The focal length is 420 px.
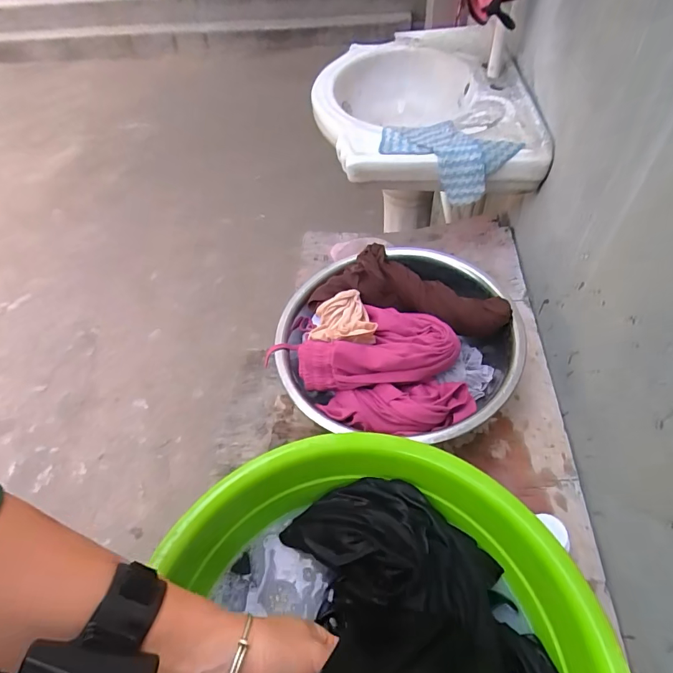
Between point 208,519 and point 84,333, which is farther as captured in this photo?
point 84,333

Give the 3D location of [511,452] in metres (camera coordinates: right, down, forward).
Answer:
(0.255, 0.168, 0.617)

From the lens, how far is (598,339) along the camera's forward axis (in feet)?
1.767

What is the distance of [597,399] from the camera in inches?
21.58

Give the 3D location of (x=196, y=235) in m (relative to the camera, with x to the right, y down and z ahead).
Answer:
(-0.674, -0.488, 2.045)

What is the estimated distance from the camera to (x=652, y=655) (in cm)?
43.1

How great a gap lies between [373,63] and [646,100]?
0.671m

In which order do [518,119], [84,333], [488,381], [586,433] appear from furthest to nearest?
[84,333] → [518,119] → [488,381] → [586,433]

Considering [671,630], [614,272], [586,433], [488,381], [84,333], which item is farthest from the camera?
[84,333]

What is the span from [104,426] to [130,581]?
1.193 meters

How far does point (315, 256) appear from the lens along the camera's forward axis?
3.014 feet

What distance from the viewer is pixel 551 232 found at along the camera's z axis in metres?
0.694

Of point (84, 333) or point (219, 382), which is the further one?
point (84, 333)

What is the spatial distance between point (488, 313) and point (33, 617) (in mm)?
569

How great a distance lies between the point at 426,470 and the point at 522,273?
0.486m

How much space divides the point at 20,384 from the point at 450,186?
5.020ft

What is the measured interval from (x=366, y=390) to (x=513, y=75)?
0.676 meters

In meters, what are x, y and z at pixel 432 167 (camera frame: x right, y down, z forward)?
(0.155, -0.274, 0.689)

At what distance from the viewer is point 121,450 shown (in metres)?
1.265

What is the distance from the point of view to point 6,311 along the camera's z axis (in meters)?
1.689

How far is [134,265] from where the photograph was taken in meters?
1.861

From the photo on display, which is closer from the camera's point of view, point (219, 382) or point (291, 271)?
point (219, 382)

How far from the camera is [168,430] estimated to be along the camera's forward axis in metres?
1.303
